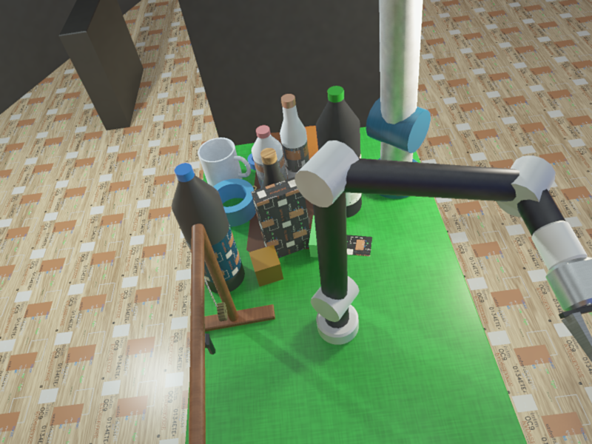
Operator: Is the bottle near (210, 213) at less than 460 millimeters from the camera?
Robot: No.
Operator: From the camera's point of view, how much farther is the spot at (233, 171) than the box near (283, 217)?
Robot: Approx. 218 millimeters.
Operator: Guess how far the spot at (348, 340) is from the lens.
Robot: Approx. 908 millimeters.
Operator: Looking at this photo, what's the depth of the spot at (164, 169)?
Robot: Approx. 2492 millimeters.
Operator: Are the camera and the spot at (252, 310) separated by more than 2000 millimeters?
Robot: No.
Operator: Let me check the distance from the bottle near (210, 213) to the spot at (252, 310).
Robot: Approx. 232 millimeters.
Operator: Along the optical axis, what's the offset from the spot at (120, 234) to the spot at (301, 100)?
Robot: Approx. -648 millimeters.
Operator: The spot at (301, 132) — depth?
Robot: Approx. 1110 millimeters.
